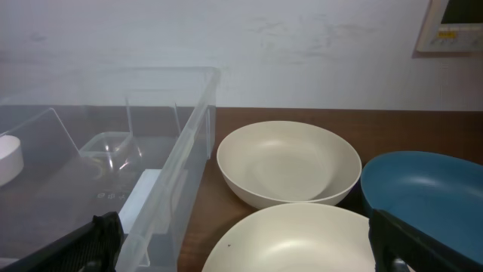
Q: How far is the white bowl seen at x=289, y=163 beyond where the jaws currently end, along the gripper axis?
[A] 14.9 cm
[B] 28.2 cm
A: B
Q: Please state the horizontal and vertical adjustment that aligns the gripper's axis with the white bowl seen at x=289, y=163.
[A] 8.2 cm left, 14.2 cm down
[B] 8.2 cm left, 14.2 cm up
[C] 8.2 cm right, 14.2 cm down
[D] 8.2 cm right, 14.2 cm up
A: C
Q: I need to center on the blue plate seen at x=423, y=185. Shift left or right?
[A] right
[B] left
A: A
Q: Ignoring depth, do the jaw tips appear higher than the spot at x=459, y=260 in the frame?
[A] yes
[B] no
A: A
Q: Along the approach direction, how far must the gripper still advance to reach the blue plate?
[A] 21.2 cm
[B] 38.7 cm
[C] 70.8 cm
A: A
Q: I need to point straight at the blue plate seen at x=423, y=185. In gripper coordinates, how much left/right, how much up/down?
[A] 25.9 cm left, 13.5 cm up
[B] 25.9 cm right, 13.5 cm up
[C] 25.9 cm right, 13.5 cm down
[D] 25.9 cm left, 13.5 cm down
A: C
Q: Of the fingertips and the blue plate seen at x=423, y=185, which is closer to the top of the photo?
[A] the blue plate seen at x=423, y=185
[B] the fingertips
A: A
